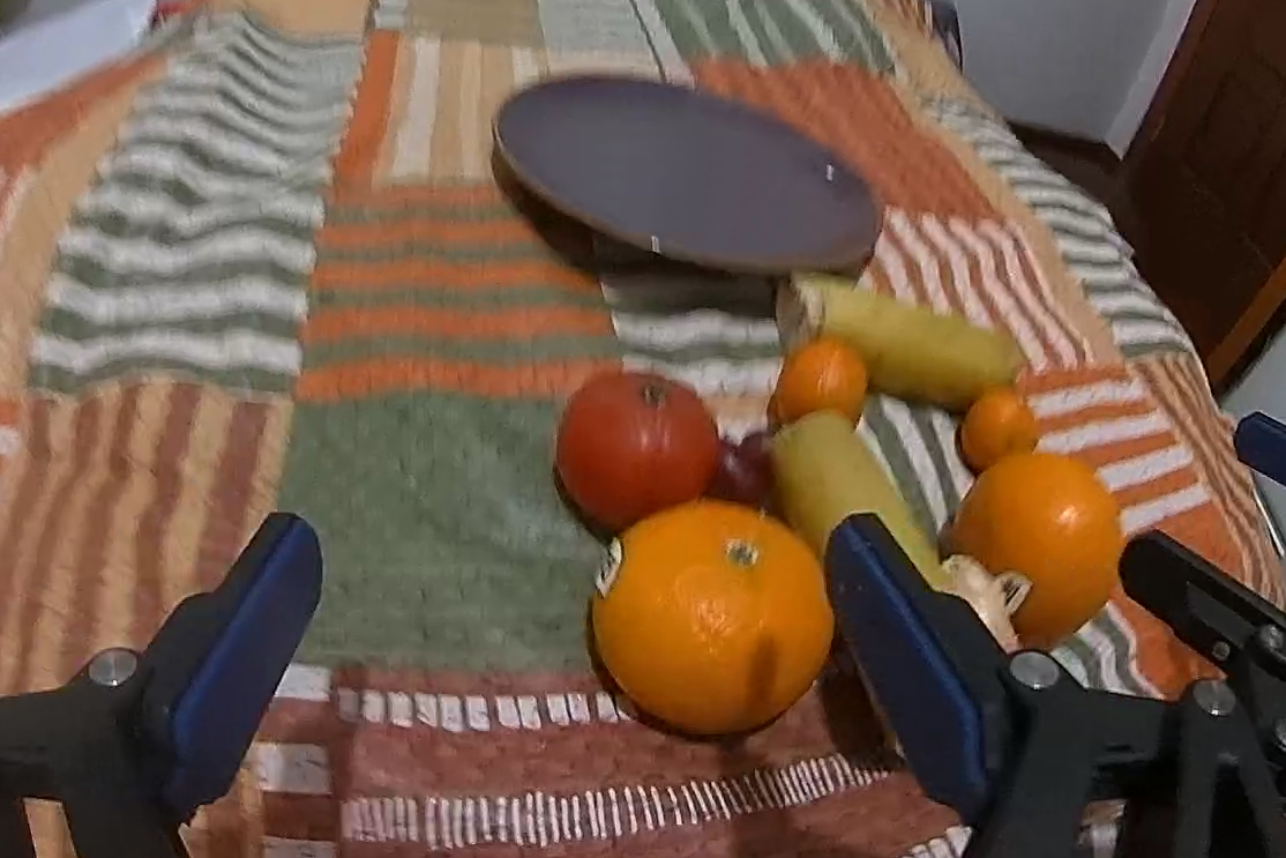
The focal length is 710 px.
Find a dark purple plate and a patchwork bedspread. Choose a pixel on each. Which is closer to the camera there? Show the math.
Dark purple plate: pixel (678, 171), depth ≈ 35.2 cm
Patchwork bedspread: pixel (241, 276), depth ≈ 25.6 cm
Depths: 25.6 < 35.2
Answer: patchwork bedspread
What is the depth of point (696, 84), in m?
0.41
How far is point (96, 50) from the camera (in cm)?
57.9
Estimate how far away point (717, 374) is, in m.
0.26
